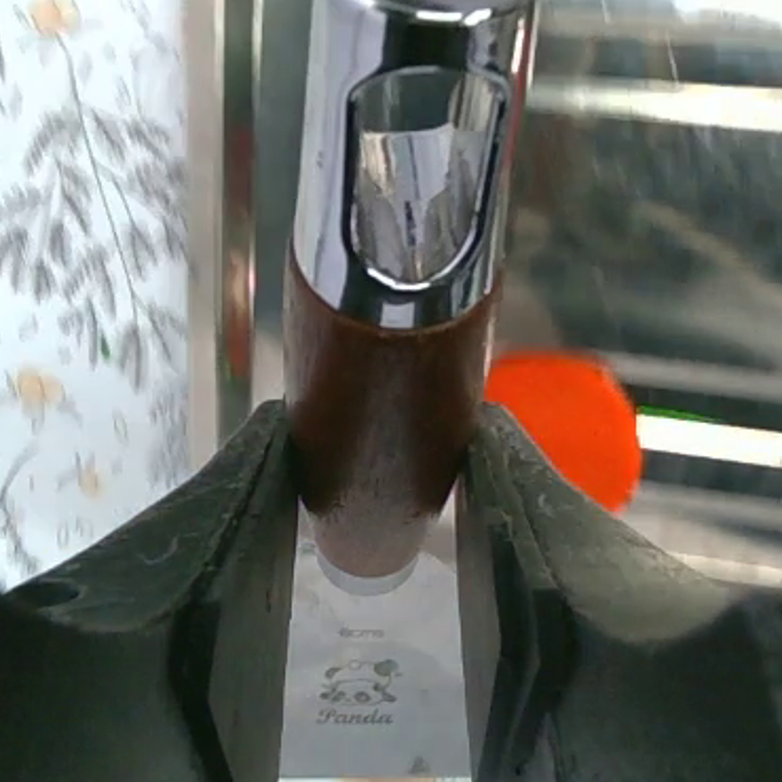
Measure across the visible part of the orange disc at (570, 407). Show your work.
Actual size ≈ 5.9 cm
Opposite edges: (514, 351), (639, 477)
Size in pixels = √((639 − 514)² + (477 − 351)²) = 177 px
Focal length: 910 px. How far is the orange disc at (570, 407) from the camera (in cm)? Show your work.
Distance = focal length × actual size ÷ size in pixels = 910 × 5.9 ÷ 177 = 30.3 cm
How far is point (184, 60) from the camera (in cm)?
30.3
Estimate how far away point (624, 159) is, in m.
0.28
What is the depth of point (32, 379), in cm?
34.9
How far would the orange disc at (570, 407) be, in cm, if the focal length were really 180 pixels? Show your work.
Distance = focal length × actual size ÷ size in pixels = 180 × 5.9 ÷ 177 = 6.0 cm
